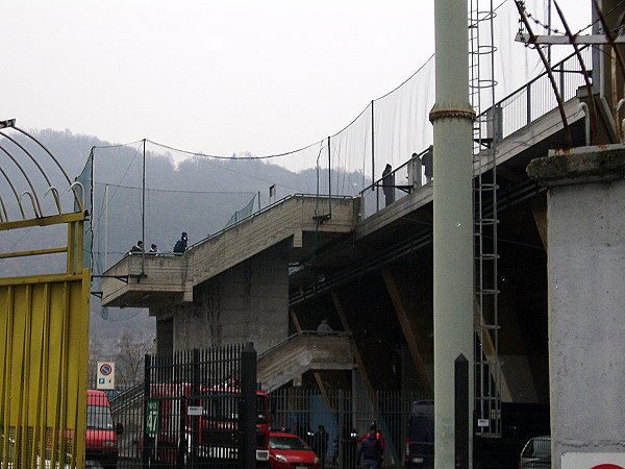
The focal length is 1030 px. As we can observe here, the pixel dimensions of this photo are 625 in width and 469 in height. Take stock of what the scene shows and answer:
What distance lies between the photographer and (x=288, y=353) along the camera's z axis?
4181 centimetres

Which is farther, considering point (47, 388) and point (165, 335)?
point (165, 335)

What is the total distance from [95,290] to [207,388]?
1141 inches

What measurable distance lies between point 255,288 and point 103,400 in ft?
56.6

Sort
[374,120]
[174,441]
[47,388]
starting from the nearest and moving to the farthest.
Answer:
[47,388]
[174,441]
[374,120]

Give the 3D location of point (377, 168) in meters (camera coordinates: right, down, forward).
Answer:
(2.50, -2.54, 39.78)

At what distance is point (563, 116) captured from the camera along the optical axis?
7.23 m

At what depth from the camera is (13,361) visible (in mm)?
10578

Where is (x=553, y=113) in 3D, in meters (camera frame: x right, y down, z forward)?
(6.22, -3.13, 26.69)

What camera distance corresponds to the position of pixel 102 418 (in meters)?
25.7

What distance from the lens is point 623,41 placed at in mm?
7457

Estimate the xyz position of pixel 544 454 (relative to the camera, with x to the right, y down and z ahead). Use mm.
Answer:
(5555, 5281, 24797)

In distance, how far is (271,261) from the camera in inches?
1726

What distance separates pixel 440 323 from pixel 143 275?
26.4 meters

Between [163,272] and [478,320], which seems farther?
[163,272]

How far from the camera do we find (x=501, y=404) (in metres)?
30.2

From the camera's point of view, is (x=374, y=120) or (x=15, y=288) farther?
(x=374, y=120)

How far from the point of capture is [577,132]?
25672mm

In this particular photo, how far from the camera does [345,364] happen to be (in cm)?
4278

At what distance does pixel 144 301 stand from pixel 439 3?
3068 centimetres

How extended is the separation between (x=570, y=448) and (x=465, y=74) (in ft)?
36.3

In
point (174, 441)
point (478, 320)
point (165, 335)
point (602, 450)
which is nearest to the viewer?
point (602, 450)

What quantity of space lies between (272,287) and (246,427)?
30536mm
